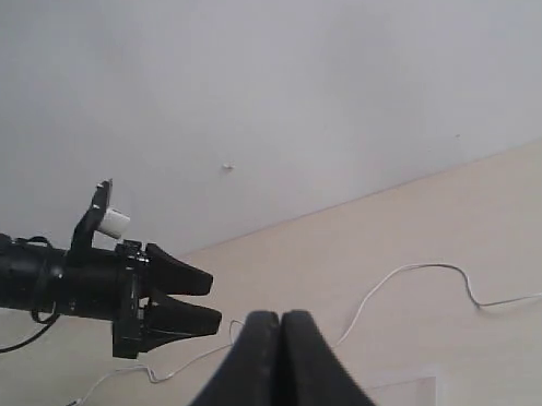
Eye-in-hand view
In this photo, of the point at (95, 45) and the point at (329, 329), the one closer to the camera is the point at (329, 329).
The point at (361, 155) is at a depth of 76.9 cm.
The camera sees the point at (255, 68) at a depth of 74.3 cm.
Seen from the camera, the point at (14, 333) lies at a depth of 107.0 cm.
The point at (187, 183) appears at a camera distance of 90.0 cm.
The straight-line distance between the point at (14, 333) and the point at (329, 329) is 75.9 cm.
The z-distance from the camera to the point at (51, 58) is 83.6 cm.
